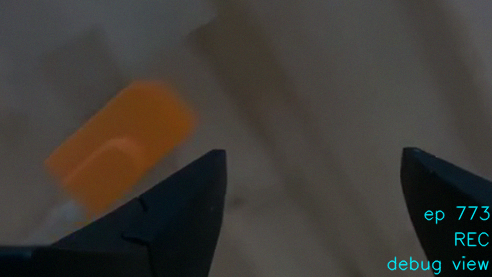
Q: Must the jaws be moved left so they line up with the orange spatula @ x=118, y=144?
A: Yes.
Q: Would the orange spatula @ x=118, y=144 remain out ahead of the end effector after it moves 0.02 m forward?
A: Yes.
